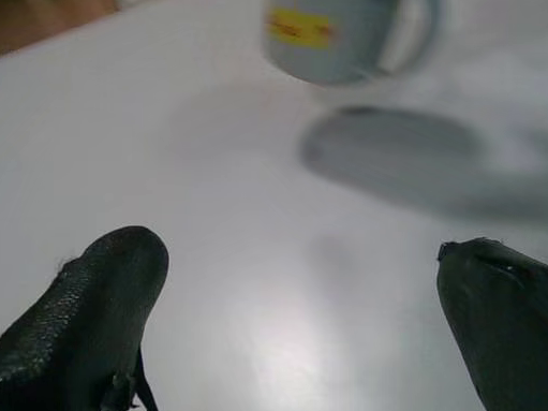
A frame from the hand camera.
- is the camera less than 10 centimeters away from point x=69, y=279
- Yes
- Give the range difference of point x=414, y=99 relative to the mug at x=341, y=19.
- Approximately 7.6 centimeters
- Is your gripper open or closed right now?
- It's open.
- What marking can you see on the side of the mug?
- It has a yellow label with blurry reddish writing on it.
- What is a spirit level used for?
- A spirit level is used to check whether a surface is perfectly horizontal or vertical.
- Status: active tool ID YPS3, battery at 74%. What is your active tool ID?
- My active tool ID is YPS3.
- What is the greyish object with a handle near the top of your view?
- A mug.
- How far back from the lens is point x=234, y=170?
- Approximately 28.7 centimeters
